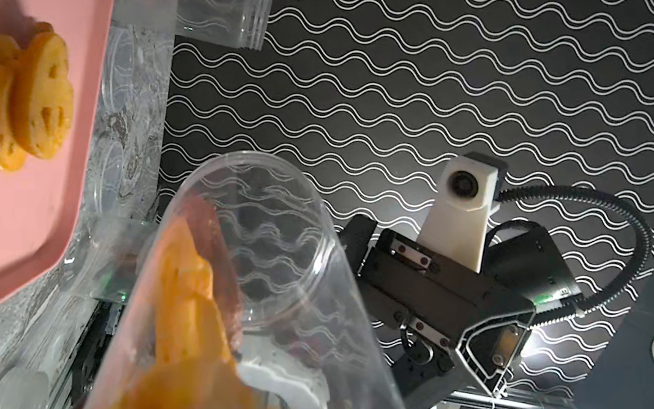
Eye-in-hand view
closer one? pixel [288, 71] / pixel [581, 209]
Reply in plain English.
It looks like pixel [288, 71] is nearer.
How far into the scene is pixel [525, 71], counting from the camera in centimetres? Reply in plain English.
About 74.2 cm.
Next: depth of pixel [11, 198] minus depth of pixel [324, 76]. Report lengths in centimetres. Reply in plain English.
That's about -50.2 cm.
